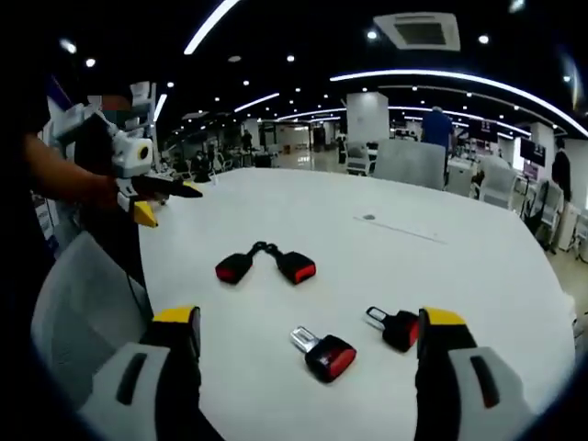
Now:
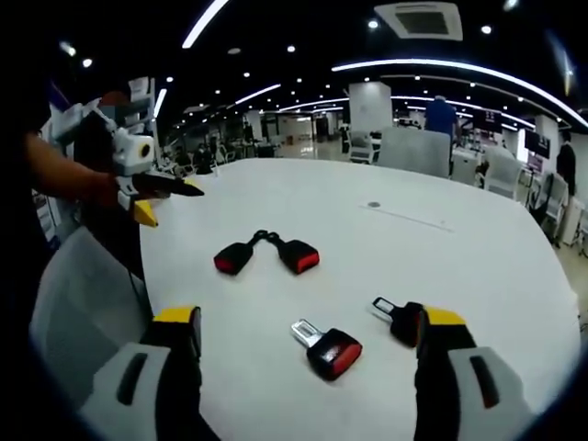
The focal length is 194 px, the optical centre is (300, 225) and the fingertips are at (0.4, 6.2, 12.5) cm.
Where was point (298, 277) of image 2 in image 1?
[295, 287]
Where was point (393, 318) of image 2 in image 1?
[385, 325]
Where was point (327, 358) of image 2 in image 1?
[324, 362]
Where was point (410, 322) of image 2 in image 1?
[401, 329]
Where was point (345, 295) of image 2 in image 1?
[341, 304]
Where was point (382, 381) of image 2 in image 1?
[375, 384]
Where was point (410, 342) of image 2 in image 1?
[401, 347]
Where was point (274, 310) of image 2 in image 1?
[273, 317]
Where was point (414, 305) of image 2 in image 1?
[405, 313]
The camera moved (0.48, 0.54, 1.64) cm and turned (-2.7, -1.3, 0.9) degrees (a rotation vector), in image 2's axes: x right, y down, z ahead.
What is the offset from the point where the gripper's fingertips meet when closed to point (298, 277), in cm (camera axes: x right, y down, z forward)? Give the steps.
Same point in image 1: (295, 287)
Lens distortion: small
Without the rotation = (295, 287) rotated by (2.7, 1.3, -0.9) degrees = (300, 277)
Disparity in x = 300 - 298 = 2 px, too small to triangulate
Estimated depth ≈ 32.0 cm
Right of the camera = (x - centre x) × depth / focal length = (298 - 300) × 32.0 / 194 = -0.3 cm
Down from the camera = (y - centre y) × depth / focal length = (277 - 225) × 32.0 / 194 = 8.6 cm
From the fingertips = (right, down, depth) - fingertips = (-0.3, 8.6, 32.0) - (0.4, 6.2, 12.5) = (-0.7, 2.4, 19.5) cm
Between the fingers? no
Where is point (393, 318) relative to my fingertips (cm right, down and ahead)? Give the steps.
Same point in image 1: (385, 325)
Lens distortion: too large to triangulate
Estimated depth ≈ 20.3 cm
Right of the camera ≈ 11.6 cm
Down from the camera ≈ 11.7 cm
From the fingertips = (right, down, depth) - fingertips = (11.6, 11.7, 20.3) - (0.4, 6.2, 12.5) = (11.2, 5.5, 7.8) cm
Between the fingers? no
